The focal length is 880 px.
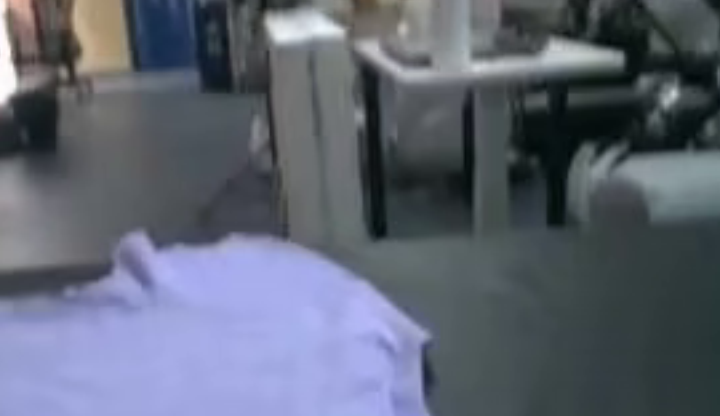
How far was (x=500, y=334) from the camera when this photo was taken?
0.392 meters

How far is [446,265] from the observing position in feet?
1.445

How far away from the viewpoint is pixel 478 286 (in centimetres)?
42.4

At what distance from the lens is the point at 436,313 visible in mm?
405

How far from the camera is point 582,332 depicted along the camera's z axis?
395 millimetres

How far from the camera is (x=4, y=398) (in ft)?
1.152

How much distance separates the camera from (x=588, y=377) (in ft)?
1.204

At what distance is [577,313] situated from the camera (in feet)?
1.336

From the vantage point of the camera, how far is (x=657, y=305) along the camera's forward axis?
1.354 feet
